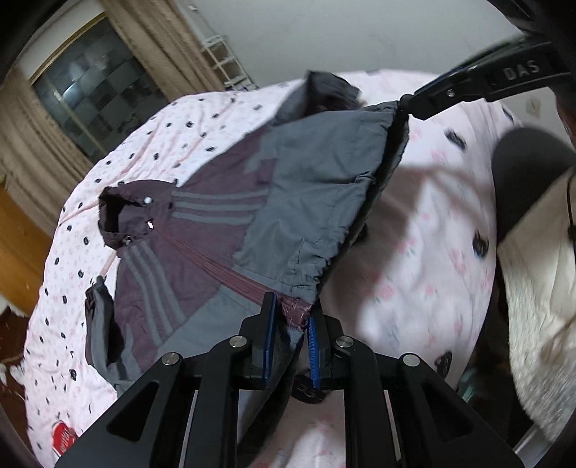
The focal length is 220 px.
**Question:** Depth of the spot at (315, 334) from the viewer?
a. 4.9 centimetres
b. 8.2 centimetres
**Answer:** b

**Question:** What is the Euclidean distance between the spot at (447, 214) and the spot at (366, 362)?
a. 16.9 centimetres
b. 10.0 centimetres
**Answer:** a

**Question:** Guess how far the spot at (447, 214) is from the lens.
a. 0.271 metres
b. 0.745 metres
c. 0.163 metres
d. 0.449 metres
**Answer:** c

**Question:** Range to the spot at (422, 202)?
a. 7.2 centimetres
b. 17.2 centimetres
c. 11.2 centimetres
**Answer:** b

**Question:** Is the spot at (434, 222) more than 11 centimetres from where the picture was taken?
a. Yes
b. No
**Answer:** a

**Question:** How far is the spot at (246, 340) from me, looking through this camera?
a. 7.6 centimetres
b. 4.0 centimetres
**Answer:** a

